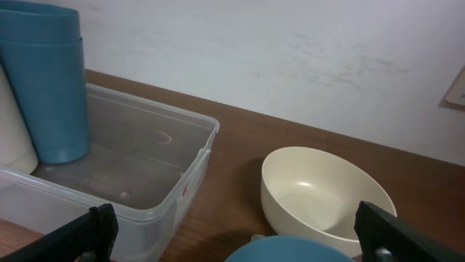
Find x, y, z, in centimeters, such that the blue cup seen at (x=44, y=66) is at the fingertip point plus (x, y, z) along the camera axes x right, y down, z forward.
(-21.1, -10.7, 17.0)
